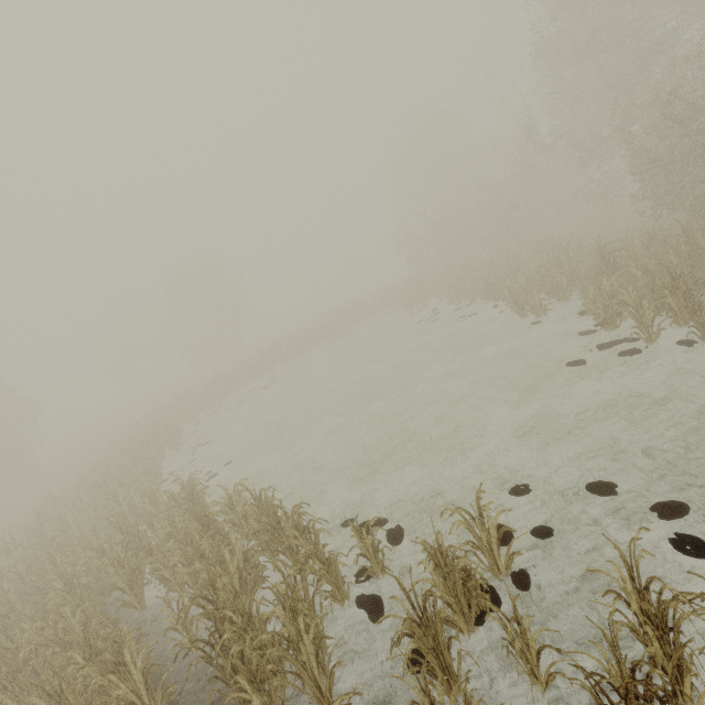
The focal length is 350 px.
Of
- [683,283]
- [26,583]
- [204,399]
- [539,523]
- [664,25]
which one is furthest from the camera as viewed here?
[204,399]

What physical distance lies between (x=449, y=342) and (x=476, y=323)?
2011 millimetres

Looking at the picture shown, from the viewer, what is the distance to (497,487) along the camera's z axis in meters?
7.89

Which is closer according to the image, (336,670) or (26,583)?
(336,670)

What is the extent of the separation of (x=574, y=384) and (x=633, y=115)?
51.1 feet

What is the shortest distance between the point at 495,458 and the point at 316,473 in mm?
5880

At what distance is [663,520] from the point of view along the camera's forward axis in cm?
568

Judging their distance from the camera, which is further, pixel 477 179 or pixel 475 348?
pixel 477 179

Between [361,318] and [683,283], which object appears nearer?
[683,283]

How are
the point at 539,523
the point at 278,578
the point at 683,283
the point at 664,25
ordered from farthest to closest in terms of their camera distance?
the point at 664,25, the point at 683,283, the point at 278,578, the point at 539,523

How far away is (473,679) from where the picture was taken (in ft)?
15.5

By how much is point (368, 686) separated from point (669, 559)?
15.6ft

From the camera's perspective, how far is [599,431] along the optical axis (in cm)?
812

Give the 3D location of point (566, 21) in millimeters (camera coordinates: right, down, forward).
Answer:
(10770, -16639, 17719)

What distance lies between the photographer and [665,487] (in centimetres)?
618

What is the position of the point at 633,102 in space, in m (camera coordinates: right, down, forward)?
(12.79, -11.34, 16.02)

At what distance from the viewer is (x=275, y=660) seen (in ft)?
17.9

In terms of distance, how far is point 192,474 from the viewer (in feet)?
39.4

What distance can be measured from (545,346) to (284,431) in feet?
38.4

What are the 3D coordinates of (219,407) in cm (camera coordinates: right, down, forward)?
(-1001, 411, 2659)

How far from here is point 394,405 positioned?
46.6 ft

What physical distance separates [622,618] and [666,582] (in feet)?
2.78

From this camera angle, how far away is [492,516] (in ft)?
23.7
